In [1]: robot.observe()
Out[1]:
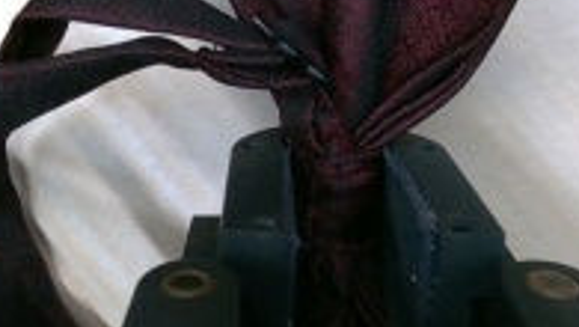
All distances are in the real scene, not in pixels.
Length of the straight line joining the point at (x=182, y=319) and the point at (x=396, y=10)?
48 millimeters
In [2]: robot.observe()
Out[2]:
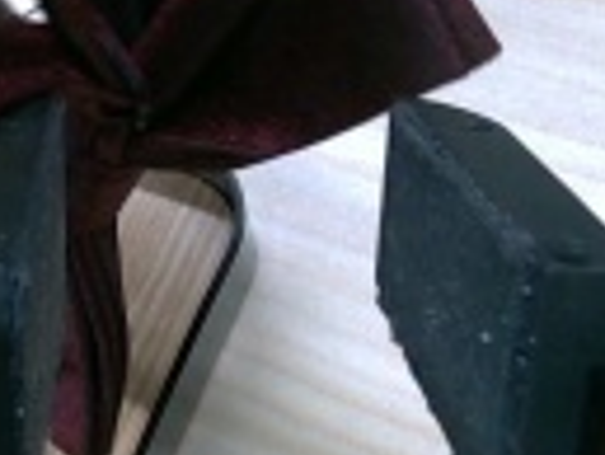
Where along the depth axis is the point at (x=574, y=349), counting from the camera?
79 millimeters
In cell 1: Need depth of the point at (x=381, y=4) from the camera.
84 millimeters
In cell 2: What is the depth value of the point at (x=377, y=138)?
235 millimeters
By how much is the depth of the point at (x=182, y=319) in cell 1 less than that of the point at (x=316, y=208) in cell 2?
166 millimeters
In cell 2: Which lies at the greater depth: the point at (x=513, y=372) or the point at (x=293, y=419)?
the point at (x=293, y=419)
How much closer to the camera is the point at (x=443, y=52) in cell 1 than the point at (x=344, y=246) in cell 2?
144 millimeters
